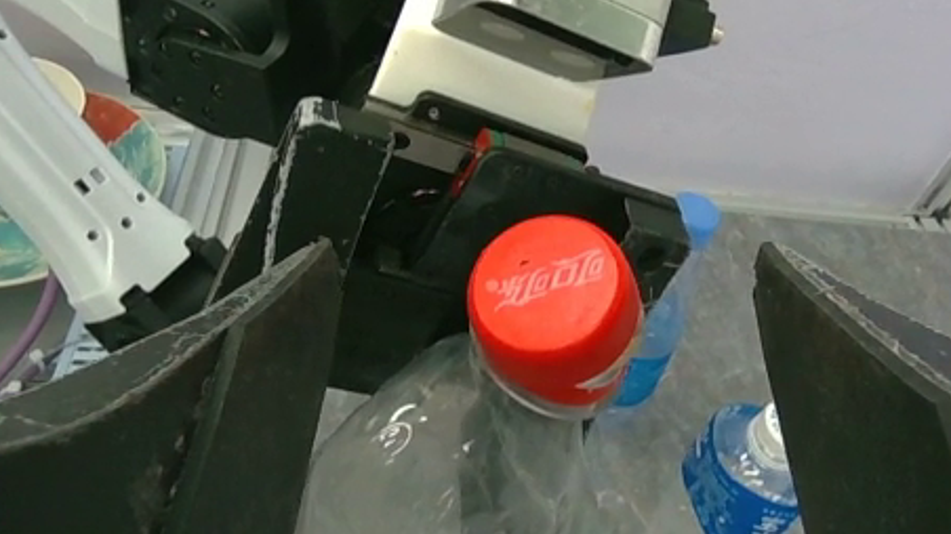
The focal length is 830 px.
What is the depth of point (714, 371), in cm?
69.3
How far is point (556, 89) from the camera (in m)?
0.213
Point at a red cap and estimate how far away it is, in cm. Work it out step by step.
Location: (554, 297)
Endpoints: (524, 388), (583, 222)
Size in the image = sqrt((583 - 524)^2 + (388 - 222)^2) = 176 px
True size ≈ 3.1 cm
Depth = focal length * true size / size in the image = 830 * 3.1 / 176 = 14.6 cm
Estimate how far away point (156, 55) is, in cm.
29.4
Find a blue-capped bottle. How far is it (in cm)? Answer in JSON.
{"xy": [661, 333], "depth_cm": 54.7}
